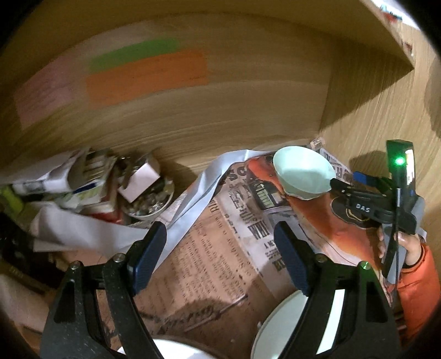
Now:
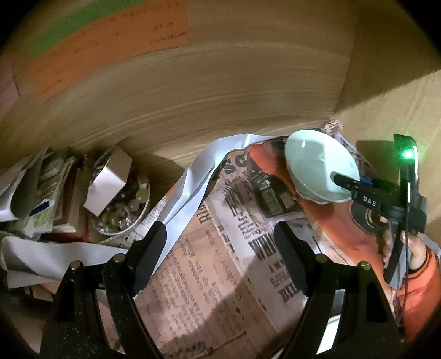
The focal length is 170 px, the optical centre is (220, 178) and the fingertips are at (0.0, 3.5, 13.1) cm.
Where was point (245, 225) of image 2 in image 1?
[245, 214]
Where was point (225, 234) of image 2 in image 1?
[230, 220]
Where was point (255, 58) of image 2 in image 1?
[253, 93]
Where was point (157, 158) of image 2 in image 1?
[179, 165]
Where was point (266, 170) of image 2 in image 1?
[261, 178]
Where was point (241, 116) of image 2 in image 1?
[243, 136]
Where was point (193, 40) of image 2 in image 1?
[209, 81]
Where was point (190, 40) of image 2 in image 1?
[208, 81]
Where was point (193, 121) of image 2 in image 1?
[207, 139]
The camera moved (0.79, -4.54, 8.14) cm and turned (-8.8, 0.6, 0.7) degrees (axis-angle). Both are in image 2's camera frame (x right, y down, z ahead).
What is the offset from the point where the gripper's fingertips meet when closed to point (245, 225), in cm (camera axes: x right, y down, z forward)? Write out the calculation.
In image 1: (245, 214)
Lens distortion: small
Without the rotation = (245, 214) rotated by (8.8, -0.6, -0.7) degrees = (243, 187)
Disparity in y = 187 - 225 = -38 px
Pixels from centre = 187 - 178 = 9 px
Depth = (focal length * move down - pixels from centre * move ahead) / disparity = (170 * (-4.54) - 9 * 8.14) / (-38) = (-771.8 - 73.26) / (-38) = -845.06 / (-38) = 22.2 cm
Right of the camera ≈ 3.4 cm
Down from the camera ≈ 6.4 cm
Offset = (right, down, depth) - fingertips = (3.4, 6.4, 22.2) - (0.0, 3.5, 13.1) = (3.4, 2.9, 9.1) cm
Would closing now pinch that exact spot? no
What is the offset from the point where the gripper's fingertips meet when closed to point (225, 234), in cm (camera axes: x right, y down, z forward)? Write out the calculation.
In image 1: (230, 220)
Lens distortion: small
Without the rotation = (230, 220) rotated by (8.8, -0.6, -0.7) degrees = (228, 193)
Disparity in y = 193 - 234 = -41 px
Pixels from centre = 193 - 178 = 15 px
Depth = (focal length * move down - pixels from centre * move ahead) / disparity = (170 * (-4.54) - 15 * 8.14) / (-41) = (-771.8 - 122.1) / (-41) = -893.9 / (-41) = 21.8 cm
Right of the camera ≈ 0.7 cm
Down from the camera ≈ 7.5 cm
Offset = (right, down, depth) - fingertips = (0.7, 7.5, 21.8) - (0.0, 3.5, 13.1) = (0.7, 4.0, 8.7) cm
Would closing now pinch that exact spot? no
